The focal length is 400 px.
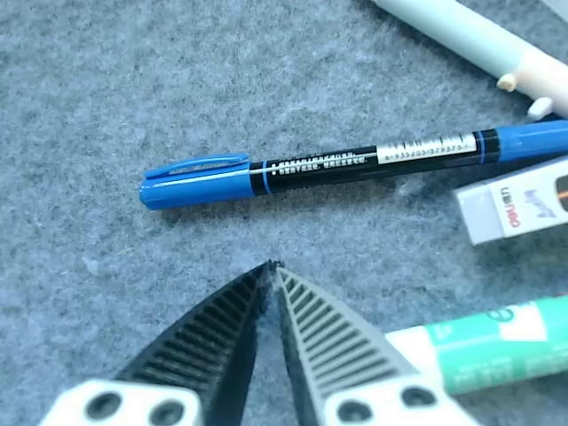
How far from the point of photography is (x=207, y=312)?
0.343 feet

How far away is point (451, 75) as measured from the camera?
13.2 cm

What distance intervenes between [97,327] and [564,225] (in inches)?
6.19

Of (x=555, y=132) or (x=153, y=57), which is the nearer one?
(x=555, y=132)

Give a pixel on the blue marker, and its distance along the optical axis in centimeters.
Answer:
[354, 163], 12.6 centimeters

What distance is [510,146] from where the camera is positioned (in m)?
0.120

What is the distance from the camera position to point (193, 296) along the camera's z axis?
0.454 ft

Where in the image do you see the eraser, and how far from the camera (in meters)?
[514,210], 0.112 meters

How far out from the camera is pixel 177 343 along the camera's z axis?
0.092 meters

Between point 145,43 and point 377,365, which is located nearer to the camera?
point 377,365

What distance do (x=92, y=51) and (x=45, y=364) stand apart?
0.384 feet

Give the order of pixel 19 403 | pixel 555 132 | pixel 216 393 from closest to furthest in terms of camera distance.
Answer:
pixel 216 393
pixel 555 132
pixel 19 403

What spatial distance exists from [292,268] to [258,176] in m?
0.033

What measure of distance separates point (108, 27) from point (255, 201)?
90 mm

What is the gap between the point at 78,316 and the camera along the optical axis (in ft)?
0.472

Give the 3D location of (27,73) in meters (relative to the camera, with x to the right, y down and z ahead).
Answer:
(-0.101, -0.054, 0.158)

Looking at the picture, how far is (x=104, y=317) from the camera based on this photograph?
0.142 metres

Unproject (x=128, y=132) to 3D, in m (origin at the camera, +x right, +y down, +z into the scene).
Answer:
(-0.057, -0.029, 0.148)

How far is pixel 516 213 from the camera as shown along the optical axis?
0.112 meters
